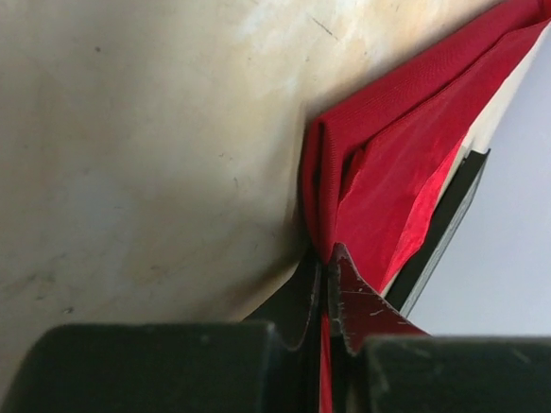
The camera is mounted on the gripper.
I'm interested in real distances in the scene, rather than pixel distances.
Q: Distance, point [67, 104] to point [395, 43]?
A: Estimated: 10.0 cm.
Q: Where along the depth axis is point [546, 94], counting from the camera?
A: 66.5 cm.
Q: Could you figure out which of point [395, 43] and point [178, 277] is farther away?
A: Point [395, 43] is deeper.
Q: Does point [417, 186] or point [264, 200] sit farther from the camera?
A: That's point [417, 186].
